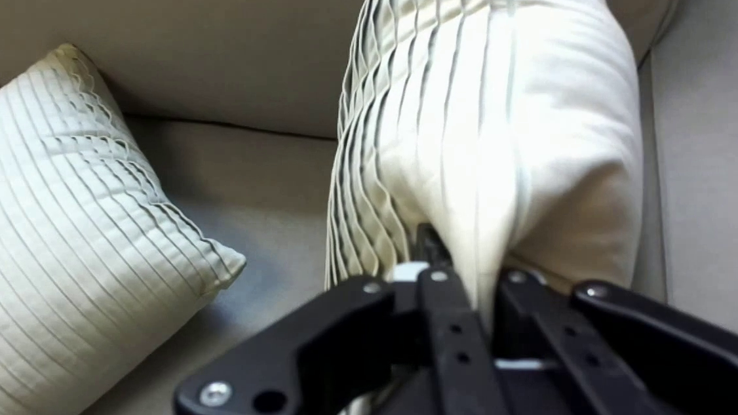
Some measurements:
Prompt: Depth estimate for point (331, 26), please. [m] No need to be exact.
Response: About 0.47 m

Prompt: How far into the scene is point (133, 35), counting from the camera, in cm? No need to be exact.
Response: About 56 cm

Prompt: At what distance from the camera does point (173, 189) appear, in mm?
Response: About 607 mm

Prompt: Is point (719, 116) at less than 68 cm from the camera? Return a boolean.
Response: True

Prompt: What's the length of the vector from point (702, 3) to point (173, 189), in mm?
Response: About 602 mm

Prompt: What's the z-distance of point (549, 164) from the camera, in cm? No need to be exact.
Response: About 15 cm

